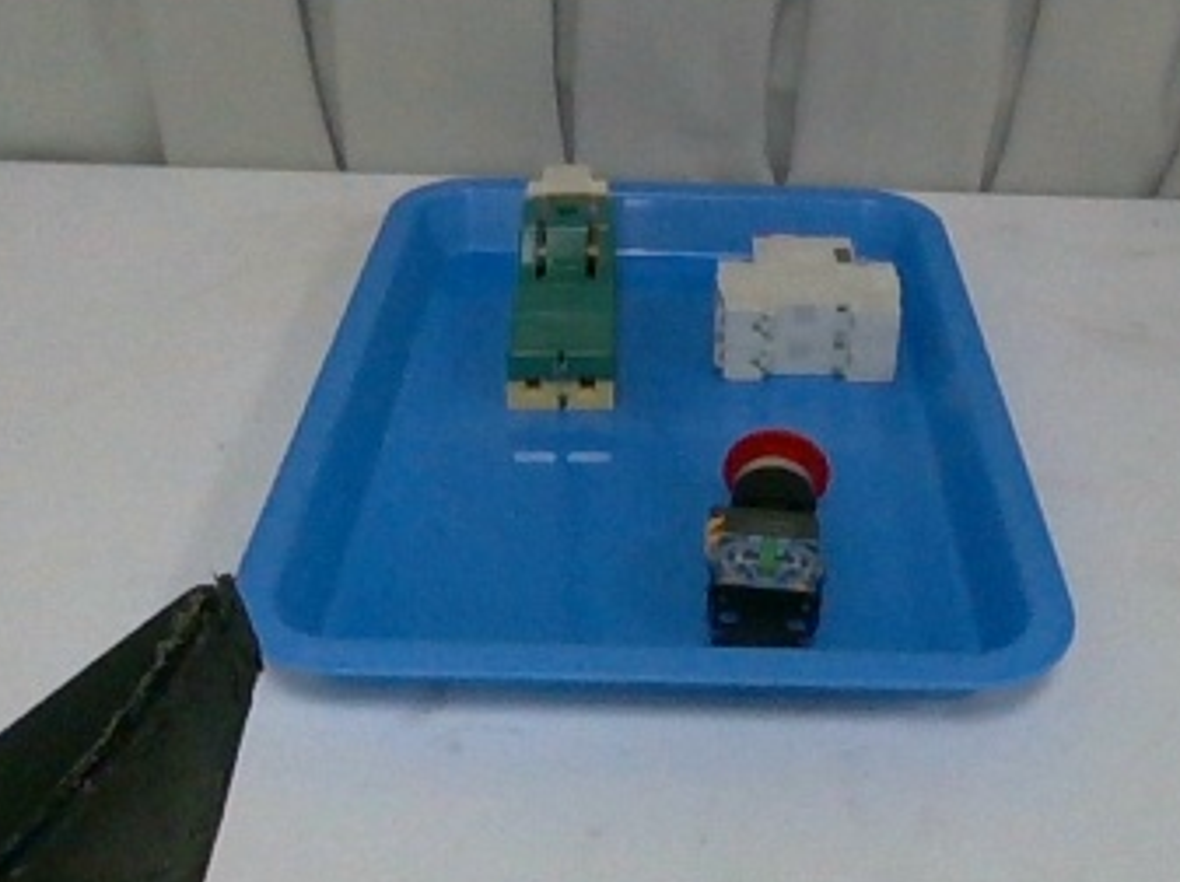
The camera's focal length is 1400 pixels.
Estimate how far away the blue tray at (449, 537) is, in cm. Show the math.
True size ≈ 25.9 cm
Opposite edges: (299, 426), (1017, 445)
Size in the image = √((1017 − 299)² + (445 − 426)²) = 718 px
Distance = focal length × true size ÷ size in the image = 1400 × 25.9 ÷ 718 = 50.5 cm
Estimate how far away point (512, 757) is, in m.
0.420
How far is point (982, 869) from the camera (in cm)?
38.9
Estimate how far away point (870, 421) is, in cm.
57.2
